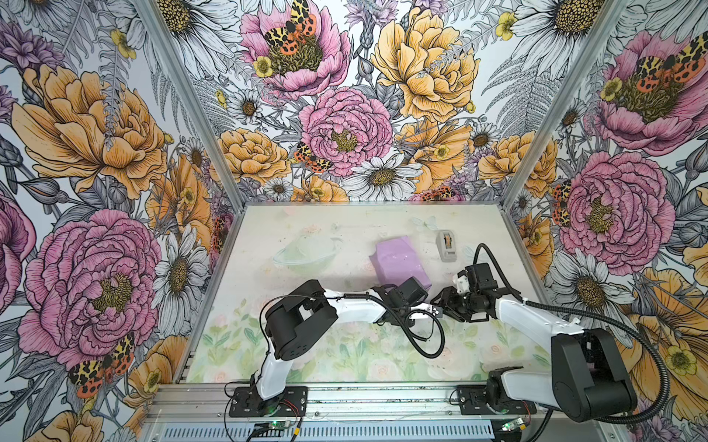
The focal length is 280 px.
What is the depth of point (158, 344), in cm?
78.0
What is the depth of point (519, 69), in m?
0.876
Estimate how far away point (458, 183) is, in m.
1.219
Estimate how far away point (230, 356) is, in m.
0.833
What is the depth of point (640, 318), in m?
0.682
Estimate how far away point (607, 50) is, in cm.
77.7
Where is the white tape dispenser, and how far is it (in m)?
(444, 240), 1.061 m
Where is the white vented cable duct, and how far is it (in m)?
(337, 432), 0.714 m
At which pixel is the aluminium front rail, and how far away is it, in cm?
(190, 403), 76.3 cm
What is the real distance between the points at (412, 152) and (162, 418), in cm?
113.7
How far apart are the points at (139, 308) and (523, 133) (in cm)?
133.1
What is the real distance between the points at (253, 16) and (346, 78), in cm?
29.5
